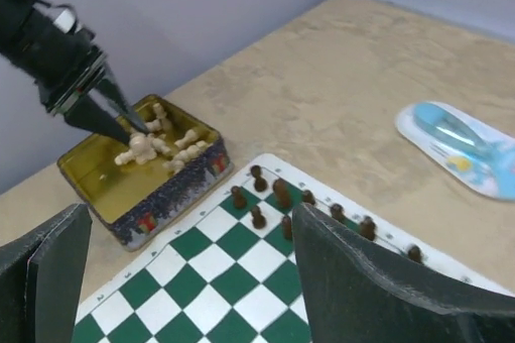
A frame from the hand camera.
- Check whether the green-and-white checkered board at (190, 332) sits less than 400 mm away from the jaw tips.
= Yes.
- how much do we shift the wrist sideways to center the fingers on the gold tray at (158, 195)
Measure in millimetres. Number only. Use signs: + is left.
= 38
- Tell me how much farther the gripper must advance to line up with the gold tray. Measure in millimetres. Number only.
= 200
